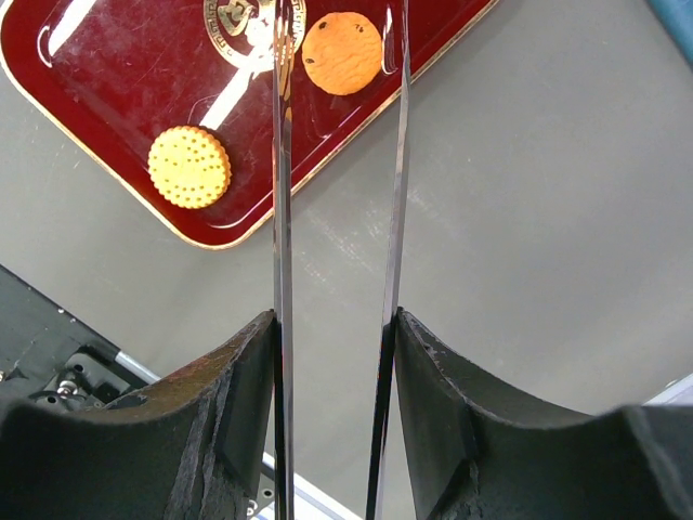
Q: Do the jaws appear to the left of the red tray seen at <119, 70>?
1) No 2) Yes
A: 1
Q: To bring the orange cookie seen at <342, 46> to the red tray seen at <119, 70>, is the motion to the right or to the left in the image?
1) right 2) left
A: 2
